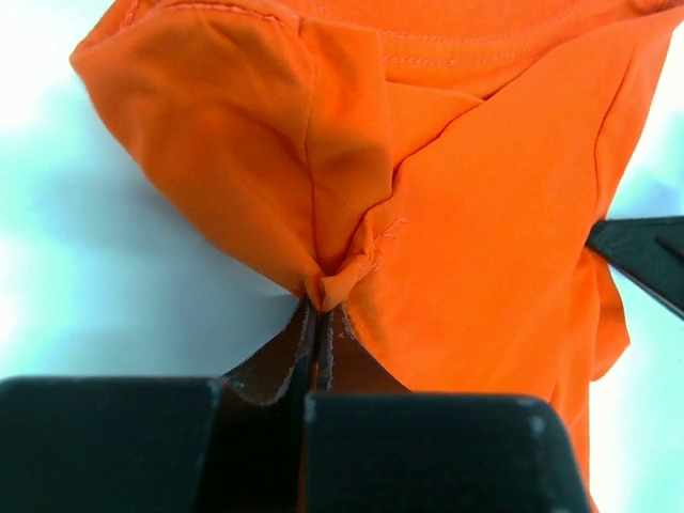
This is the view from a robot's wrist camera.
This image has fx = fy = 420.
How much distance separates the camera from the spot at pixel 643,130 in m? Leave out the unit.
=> 0.267
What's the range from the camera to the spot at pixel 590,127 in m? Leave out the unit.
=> 0.218
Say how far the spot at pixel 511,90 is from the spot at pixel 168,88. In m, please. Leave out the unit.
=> 0.150
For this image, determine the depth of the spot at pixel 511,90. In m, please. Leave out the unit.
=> 0.190
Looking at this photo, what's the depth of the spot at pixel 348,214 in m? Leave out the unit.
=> 0.146
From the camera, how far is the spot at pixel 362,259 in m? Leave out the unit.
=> 0.145
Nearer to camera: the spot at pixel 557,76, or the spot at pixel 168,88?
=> spot at pixel 168,88
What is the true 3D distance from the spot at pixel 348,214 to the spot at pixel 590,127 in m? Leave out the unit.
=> 0.157
